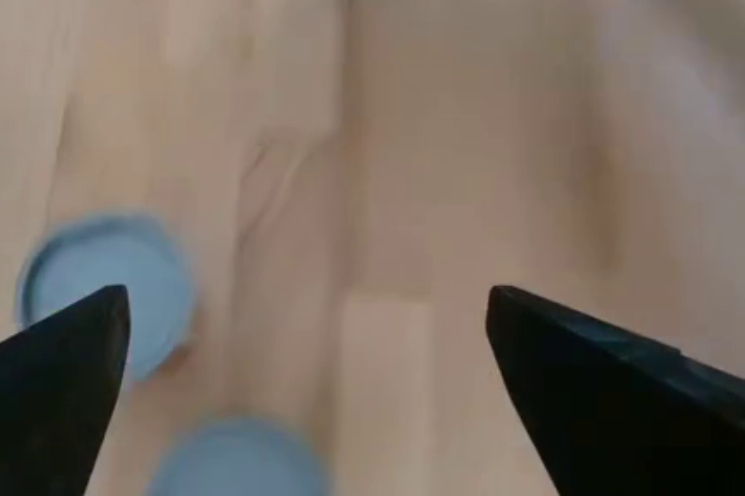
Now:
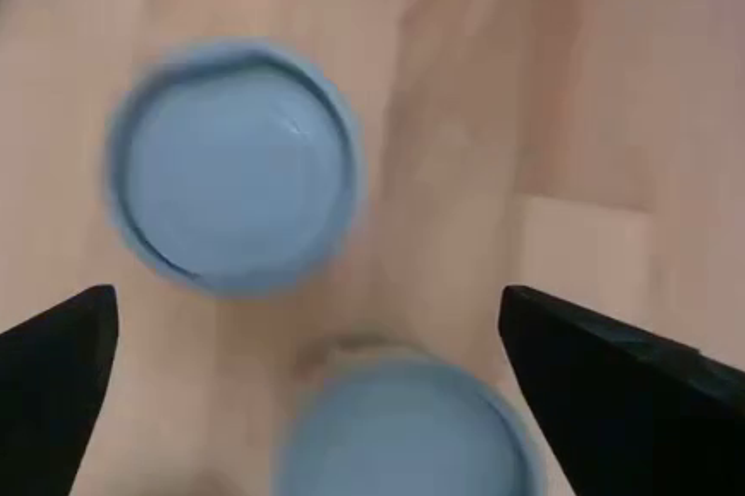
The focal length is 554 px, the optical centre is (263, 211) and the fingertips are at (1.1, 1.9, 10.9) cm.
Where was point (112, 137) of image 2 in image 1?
[22, 283]
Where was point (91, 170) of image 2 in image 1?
[12, 306]
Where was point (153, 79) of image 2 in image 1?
[51, 241]
